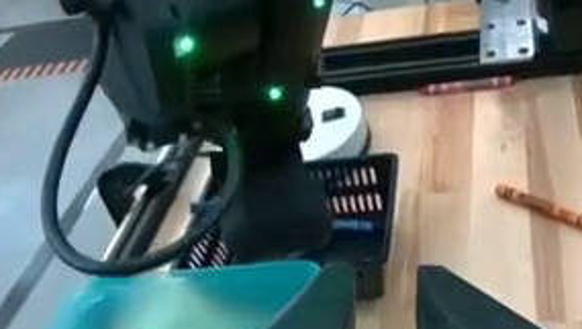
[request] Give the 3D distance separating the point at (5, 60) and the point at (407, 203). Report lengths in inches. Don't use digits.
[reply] one hundred twenty-six inches
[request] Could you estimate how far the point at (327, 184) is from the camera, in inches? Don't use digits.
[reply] twenty-one inches
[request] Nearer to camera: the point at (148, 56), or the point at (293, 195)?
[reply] the point at (148, 56)
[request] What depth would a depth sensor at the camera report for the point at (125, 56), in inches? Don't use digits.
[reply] twelve inches
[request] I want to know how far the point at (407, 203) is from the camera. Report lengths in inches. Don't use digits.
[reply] twenty-one inches
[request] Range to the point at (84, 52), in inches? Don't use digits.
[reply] one hundred twenty-three inches
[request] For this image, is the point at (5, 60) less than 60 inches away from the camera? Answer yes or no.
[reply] no
